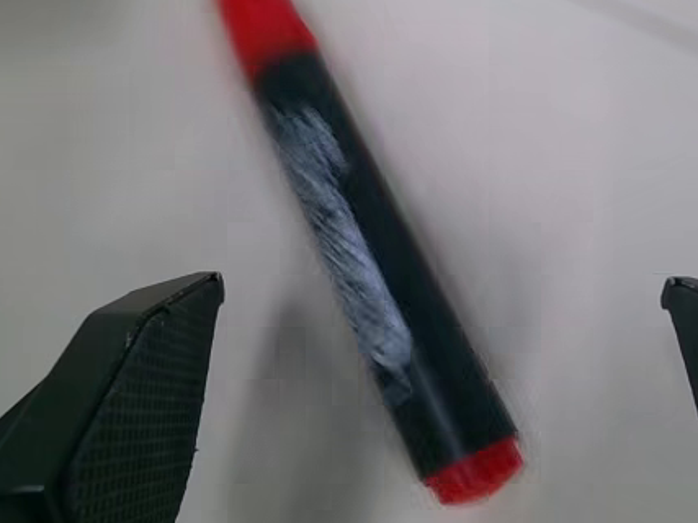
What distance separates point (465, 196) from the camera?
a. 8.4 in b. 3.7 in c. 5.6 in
c. 5.6 in
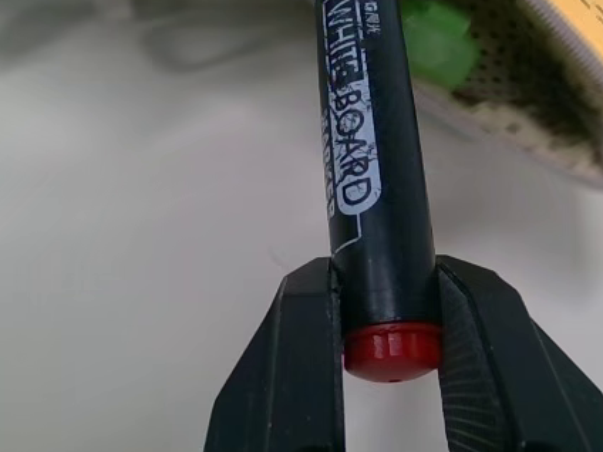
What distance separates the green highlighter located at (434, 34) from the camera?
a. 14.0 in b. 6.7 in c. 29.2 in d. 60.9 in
b. 6.7 in
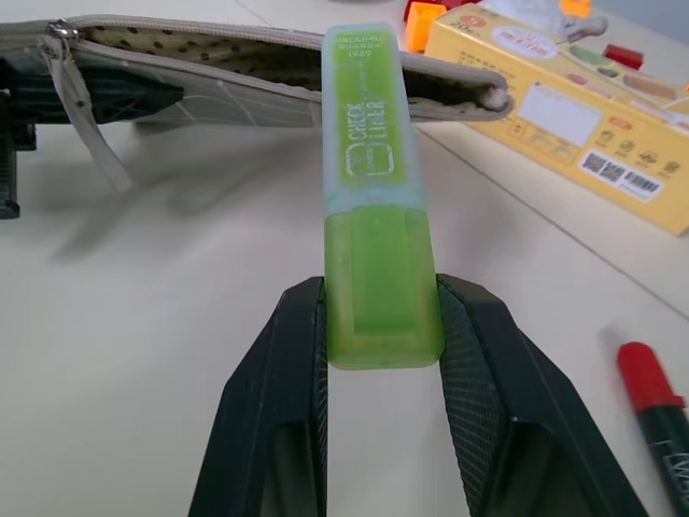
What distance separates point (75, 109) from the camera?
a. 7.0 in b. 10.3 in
a. 7.0 in
